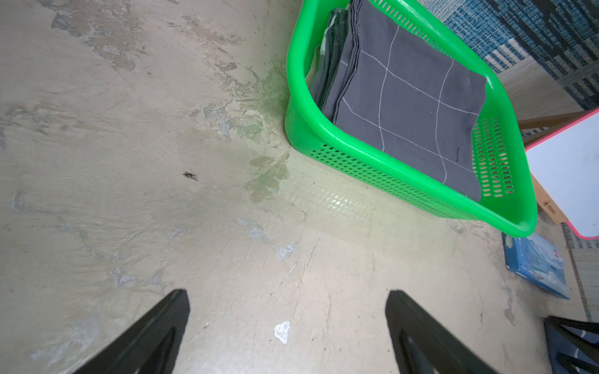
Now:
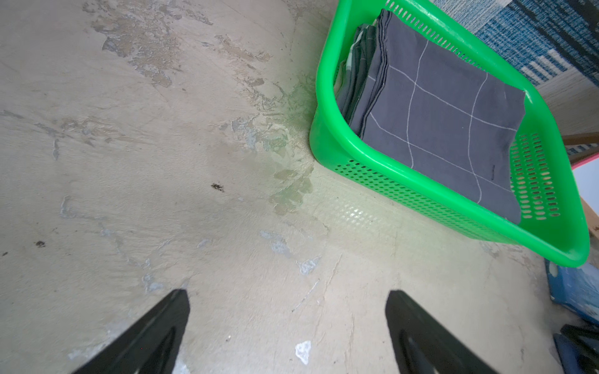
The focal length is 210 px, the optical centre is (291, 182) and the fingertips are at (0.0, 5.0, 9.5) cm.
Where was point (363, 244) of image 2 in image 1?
[339, 227]
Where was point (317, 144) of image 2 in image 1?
[292, 130]
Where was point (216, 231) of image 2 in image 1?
[190, 220]
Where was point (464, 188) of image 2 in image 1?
[431, 169]
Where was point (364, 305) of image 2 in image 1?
[340, 284]
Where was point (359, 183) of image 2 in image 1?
[334, 168]
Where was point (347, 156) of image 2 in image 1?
[320, 141]
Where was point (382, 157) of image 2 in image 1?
[354, 141]
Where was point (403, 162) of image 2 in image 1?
[375, 145]
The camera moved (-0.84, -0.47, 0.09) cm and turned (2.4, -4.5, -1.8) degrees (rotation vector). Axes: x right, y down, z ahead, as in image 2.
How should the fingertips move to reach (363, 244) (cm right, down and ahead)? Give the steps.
In image 1: (339, 227)
Lens distortion: small
Without the rotation = (339, 227) rotated by (-2.4, 4.5, 1.8) degrees = (356, 239)
Shift in x = 356 - 363 = -7 px, too small to triangulate
Depth by eye ~ 24.9 cm
Right of the camera ~ 8.6 cm
Down from the camera ~ 7.0 cm
Offset = (right, down, depth) - fingertips = (8.6, 7.0, 24.9) - (0.0, 5.0, 9.5) = (8.6, 2.0, 15.4) cm
Would the fingertips close on that exact spot? no
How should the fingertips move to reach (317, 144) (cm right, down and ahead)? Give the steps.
In image 1: (292, 130)
Lens distortion: small
Without the rotation = (292, 130) rotated by (-2.4, 4.5, 1.8) degrees = (310, 139)
Shift in x = 310 - 317 = -7 px, too small to triangulate
Depth by eye ~ 23.0 cm
Right of the camera ~ 2.9 cm
Down from the camera ~ -3.8 cm
Offset = (right, down, depth) - fingertips = (2.9, -3.8, 23.0) - (0.0, 5.0, 9.5) = (2.9, -8.8, 13.5) cm
Would the fingertips close on that exact spot? no
